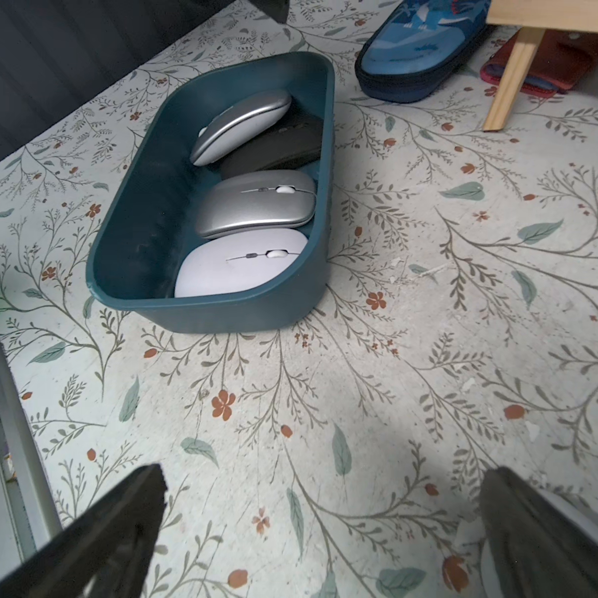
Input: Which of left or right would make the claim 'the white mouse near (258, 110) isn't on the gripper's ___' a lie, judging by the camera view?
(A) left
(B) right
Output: A
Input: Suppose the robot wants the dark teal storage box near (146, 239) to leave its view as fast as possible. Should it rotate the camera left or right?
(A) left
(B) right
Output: B
